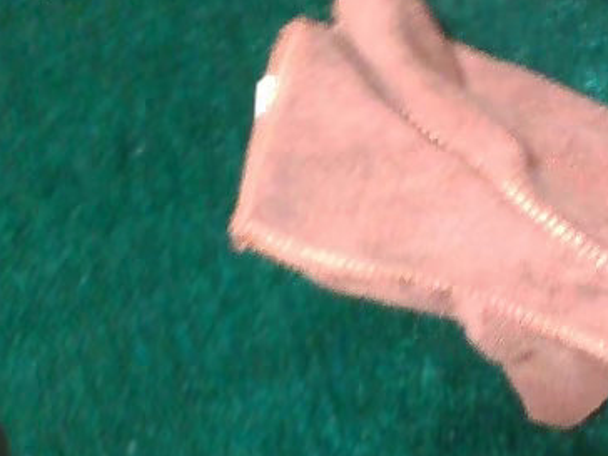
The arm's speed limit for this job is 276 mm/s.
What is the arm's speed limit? 276 mm/s
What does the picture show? A crumpled pinkish-orange cloth with stitched edges and a small white tag lies on a dark green, carpet-like surface.
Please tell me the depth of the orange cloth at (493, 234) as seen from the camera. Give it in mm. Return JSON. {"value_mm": 305}
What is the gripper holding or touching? Nothing that can be seen
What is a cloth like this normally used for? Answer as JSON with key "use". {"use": "wiping and cleaning"}
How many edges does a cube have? A cube has 12 edges.
